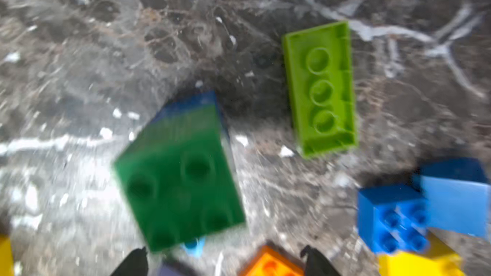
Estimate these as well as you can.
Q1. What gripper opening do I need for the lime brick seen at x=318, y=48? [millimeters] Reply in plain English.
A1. I'd put it at 34 mm.

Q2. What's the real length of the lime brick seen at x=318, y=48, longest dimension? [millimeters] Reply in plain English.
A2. I'd guess 64 mm.

